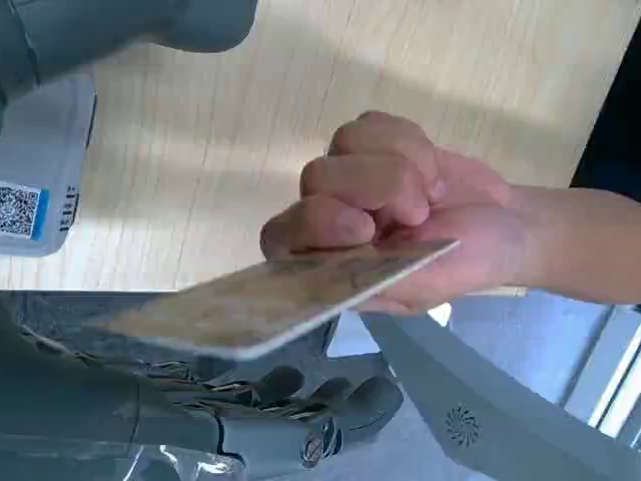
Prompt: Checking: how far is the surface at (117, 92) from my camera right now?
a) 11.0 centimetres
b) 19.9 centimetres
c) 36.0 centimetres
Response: b)

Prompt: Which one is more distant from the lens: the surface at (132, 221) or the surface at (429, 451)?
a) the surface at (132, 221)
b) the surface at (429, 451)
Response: b)

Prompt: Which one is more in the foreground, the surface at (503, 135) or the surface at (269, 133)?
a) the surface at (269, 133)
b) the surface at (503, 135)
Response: a)

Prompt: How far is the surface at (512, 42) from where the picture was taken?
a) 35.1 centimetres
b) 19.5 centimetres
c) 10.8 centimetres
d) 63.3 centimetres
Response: a)

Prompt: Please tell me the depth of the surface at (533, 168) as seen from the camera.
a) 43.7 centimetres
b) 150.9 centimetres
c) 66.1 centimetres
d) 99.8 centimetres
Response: a)

